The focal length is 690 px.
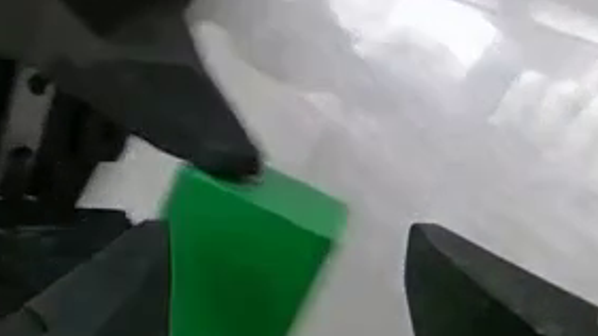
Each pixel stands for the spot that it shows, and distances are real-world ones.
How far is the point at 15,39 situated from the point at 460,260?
0.109 metres

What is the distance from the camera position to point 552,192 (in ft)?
0.907

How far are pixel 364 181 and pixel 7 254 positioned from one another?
0.740 feet

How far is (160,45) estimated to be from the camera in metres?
0.151

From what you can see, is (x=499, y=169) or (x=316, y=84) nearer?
(x=499, y=169)

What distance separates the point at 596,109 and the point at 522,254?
6.2 centimetres

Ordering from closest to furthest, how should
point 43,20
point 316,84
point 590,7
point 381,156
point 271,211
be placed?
point 271,211 < point 43,20 < point 590,7 < point 381,156 < point 316,84

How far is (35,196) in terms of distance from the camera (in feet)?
0.605

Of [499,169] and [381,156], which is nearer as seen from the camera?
[499,169]

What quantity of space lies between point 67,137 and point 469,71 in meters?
0.206

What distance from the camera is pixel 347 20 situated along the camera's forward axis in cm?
41.8

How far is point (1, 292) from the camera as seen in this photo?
0.163 meters

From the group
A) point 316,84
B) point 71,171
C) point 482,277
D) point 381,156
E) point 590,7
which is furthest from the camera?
point 316,84

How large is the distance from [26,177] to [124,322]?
120mm

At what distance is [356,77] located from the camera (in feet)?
1.292

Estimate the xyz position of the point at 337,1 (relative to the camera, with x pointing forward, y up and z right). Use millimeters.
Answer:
(435, 105, 23)

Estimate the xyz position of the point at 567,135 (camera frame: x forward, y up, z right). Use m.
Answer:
(0.280, 0.013, 0.103)

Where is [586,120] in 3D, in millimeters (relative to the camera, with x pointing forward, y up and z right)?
(276, 19, 108)

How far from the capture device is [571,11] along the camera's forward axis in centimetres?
29.7

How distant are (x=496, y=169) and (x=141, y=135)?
19.9 centimetres

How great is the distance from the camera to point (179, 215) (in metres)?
0.126

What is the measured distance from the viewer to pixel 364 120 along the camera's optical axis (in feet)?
1.235

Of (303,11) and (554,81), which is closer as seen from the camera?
(554,81)
